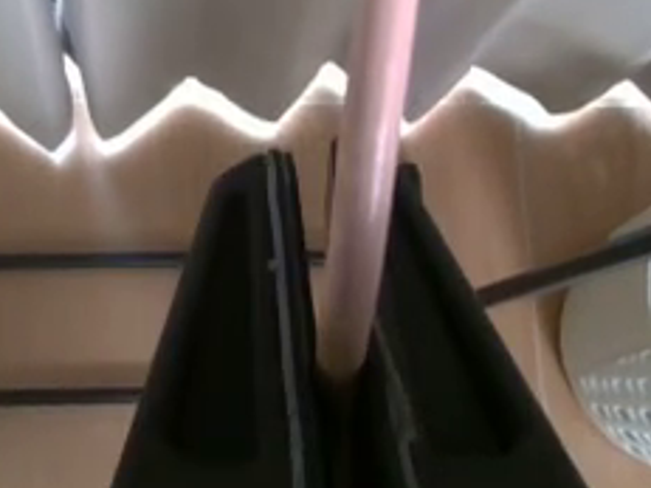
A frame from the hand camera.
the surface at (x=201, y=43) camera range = 40 in
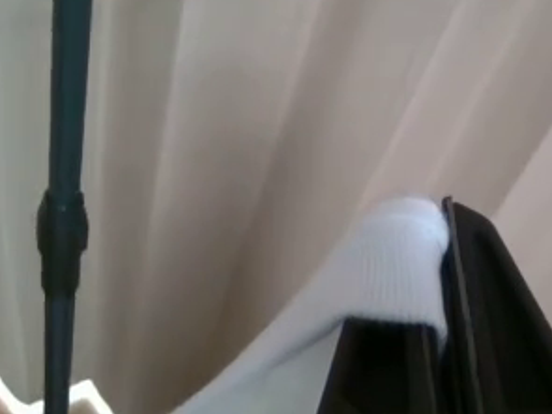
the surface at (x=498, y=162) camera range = 26 in
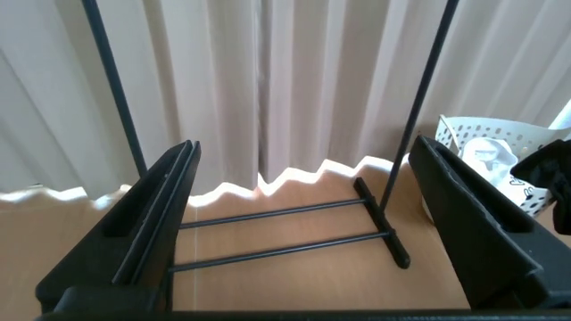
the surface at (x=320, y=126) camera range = 43 in
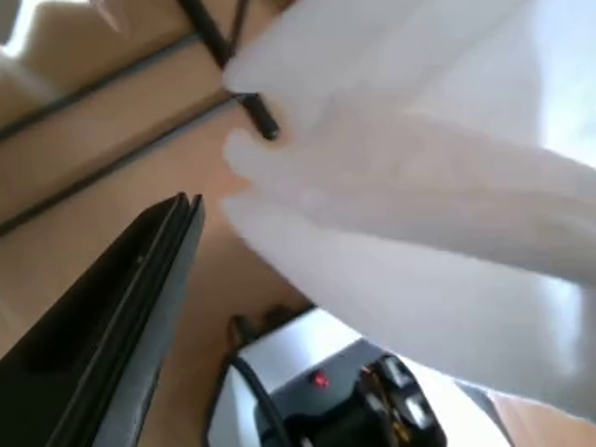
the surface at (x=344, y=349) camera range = 42 in
